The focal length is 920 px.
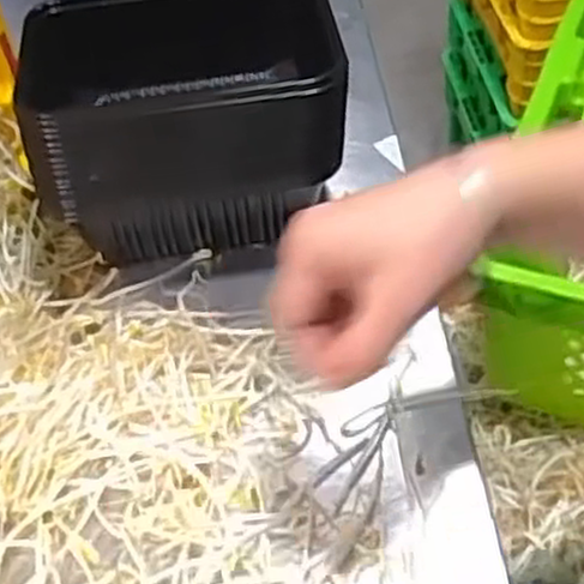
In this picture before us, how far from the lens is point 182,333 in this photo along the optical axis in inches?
20.48

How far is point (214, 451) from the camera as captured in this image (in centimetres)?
47.2

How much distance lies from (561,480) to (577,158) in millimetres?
405

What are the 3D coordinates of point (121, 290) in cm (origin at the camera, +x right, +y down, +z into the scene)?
(-10.6, -0.1, 56.5)

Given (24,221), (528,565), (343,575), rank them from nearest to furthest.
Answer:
(343,575), (24,221), (528,565)

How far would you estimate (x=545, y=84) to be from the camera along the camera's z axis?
79.1 centimetres

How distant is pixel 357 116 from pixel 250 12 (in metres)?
0.133

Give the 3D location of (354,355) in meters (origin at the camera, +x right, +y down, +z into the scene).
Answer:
(0.024, 0.024, 0.362)

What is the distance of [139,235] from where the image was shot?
0.574 metres

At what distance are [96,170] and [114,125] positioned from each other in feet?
0.113

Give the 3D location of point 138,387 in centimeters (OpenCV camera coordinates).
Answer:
(-8.1, 5.0, 48.4)

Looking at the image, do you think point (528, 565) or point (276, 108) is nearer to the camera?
point (276, 108)

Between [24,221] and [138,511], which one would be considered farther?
[24,221]

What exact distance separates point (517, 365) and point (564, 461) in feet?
0.263

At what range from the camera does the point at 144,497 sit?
1.530 ft

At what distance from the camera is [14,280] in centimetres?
56.1

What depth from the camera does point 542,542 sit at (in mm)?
685

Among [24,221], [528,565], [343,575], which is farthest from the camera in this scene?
[528,565]

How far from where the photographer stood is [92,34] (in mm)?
556

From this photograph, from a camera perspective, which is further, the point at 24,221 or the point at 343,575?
the point at 24,221

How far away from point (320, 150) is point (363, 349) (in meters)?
0.178

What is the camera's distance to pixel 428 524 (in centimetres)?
45.6
